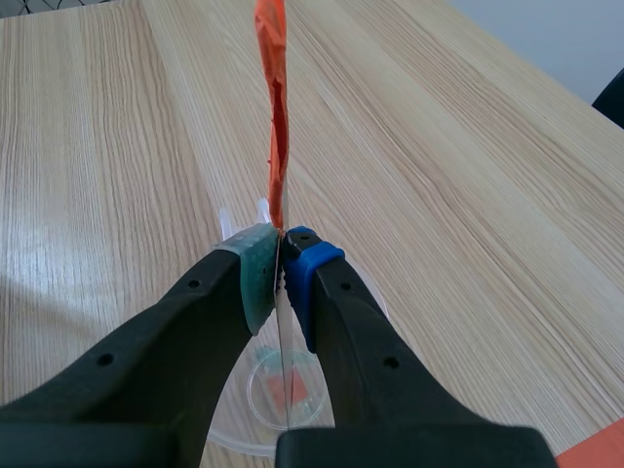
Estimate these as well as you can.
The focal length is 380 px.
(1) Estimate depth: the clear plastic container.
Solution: The z-distance from the camera to the clear plastic container is 222 mm.
